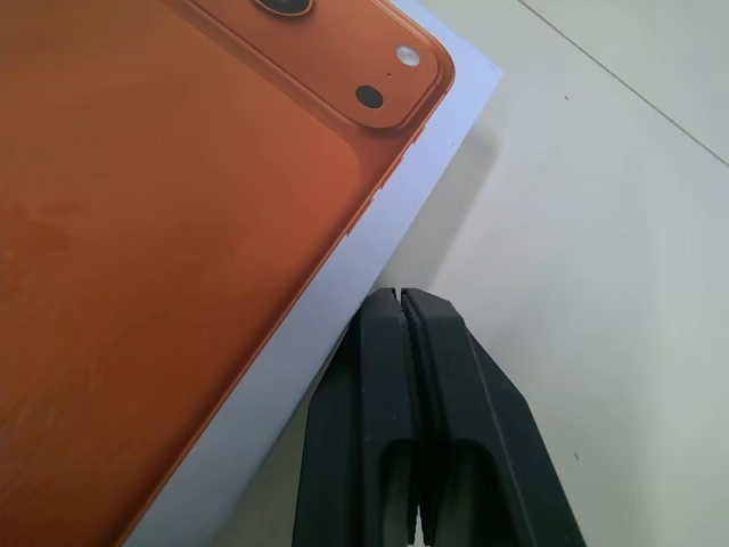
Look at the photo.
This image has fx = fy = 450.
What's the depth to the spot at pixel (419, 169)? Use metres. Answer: 0.096 metres from the camera.
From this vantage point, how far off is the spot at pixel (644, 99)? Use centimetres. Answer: 20.1 centimetres from the camera.
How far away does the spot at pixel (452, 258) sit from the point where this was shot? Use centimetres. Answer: It's 12.7 centimetres away.
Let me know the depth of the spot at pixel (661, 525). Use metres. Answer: Roughly 0.110 metres from the viewpoint.
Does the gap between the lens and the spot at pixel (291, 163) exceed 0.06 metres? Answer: Yes.
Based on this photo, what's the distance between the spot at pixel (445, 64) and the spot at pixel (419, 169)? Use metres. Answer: That's roughly 0.034 metres.
